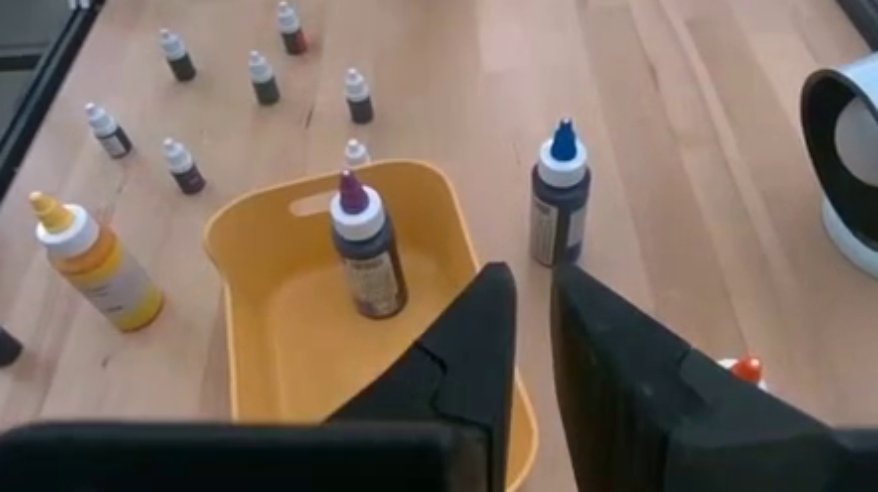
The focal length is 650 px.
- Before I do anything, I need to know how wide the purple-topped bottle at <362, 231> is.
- 3.4 cm.
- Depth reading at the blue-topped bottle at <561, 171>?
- 36.2 cm.
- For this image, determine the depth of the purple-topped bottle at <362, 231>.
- 34.3 cm.
